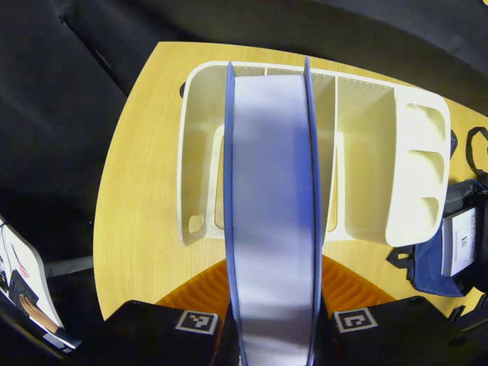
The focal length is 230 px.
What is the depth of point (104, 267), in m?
0.252
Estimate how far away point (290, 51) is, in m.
0.399
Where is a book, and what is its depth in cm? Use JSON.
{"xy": [272, 214], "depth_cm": 9.5}
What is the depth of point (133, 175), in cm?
30.3
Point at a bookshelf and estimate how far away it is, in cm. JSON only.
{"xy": [365, 157], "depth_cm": 29.1}
